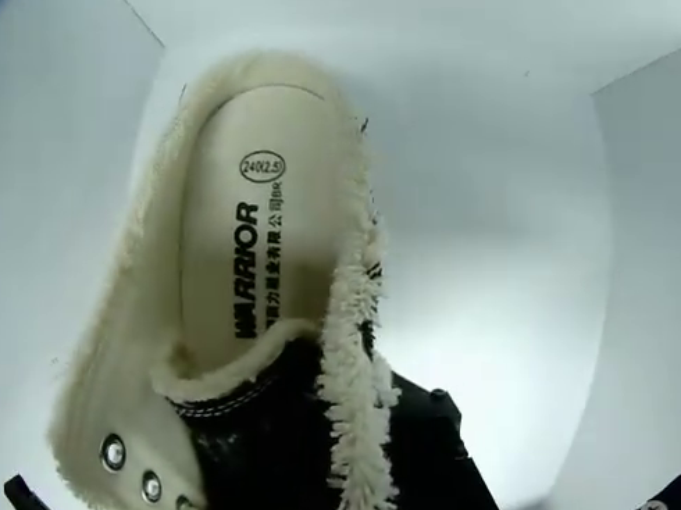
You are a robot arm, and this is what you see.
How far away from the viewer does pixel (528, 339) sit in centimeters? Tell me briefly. I'd say 12.9 cm.
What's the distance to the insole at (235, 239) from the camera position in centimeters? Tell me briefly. Somewhere near 11.8 cm.
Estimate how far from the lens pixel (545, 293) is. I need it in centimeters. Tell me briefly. Depth: 12.9 cm.
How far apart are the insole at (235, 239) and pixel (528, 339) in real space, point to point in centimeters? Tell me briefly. Straight line: 15.4 cm.
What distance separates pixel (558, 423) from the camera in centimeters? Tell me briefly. Roughly 13.4 cm from the viewpoint.
